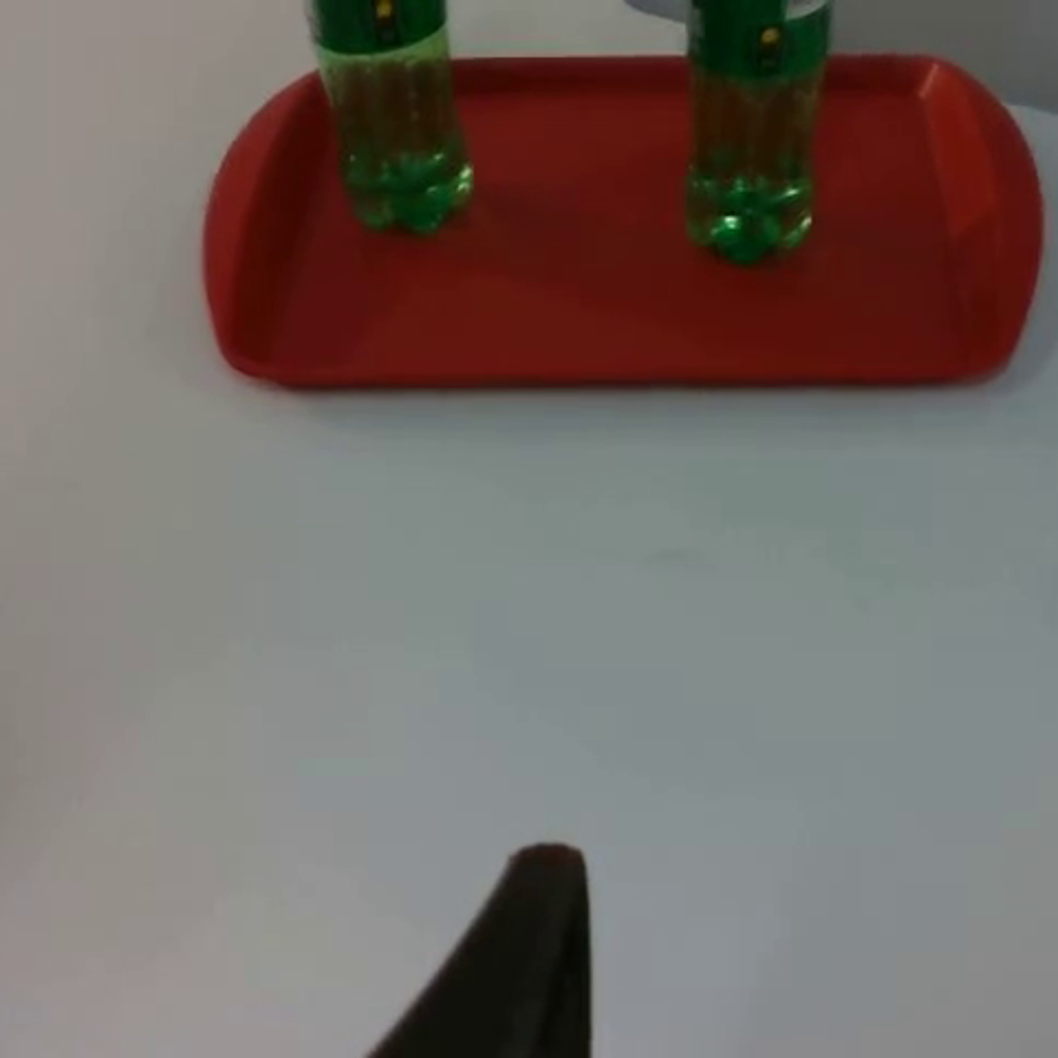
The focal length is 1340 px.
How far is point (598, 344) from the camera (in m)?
0.603
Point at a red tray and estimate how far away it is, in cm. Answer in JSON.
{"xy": [569, 281], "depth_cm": 63.3}
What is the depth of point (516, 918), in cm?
9.8
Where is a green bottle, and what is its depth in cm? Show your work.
Position in the image: (382, 49)
Opposite edges: (336, 121), (454, 103)
Size in the image = sqrt((454 - 336)^2 + (121 - 103)^2) = 119 px
Real size ≈ 5.5 cm
Distance = focal length * real size / size in the image = 1340 * 5.5 / 119 = 61.9 cm
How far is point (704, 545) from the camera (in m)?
0.528
